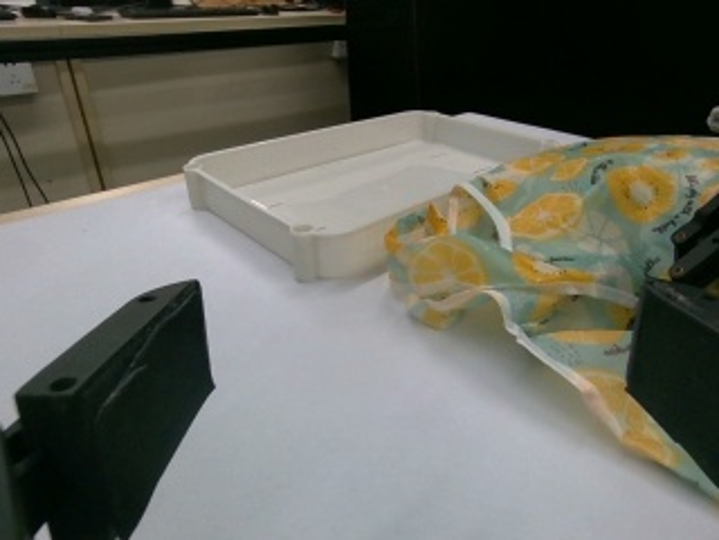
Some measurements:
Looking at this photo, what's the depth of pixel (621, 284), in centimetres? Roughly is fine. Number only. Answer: 26
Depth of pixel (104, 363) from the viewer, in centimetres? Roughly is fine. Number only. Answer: 6
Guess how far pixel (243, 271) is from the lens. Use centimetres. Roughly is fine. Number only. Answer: 35
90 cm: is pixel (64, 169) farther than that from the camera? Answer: yes
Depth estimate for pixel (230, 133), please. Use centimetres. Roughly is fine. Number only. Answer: 173
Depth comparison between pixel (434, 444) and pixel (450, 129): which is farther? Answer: pixel (450, 129)
